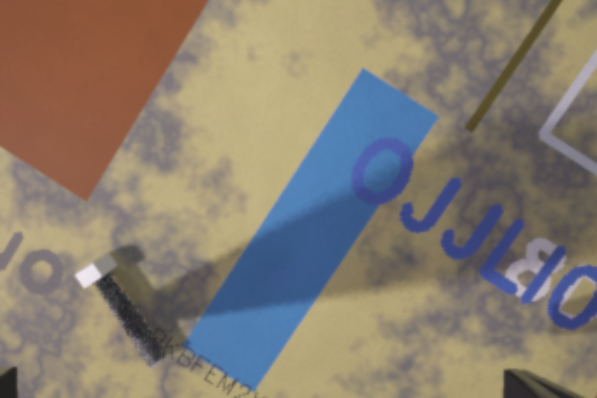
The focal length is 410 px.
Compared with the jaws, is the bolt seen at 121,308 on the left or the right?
Left
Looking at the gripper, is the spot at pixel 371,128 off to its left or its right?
Right
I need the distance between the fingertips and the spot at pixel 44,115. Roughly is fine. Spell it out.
Eighty-seven millimetres
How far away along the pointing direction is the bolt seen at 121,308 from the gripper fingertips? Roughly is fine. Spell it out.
Twenty millimetres
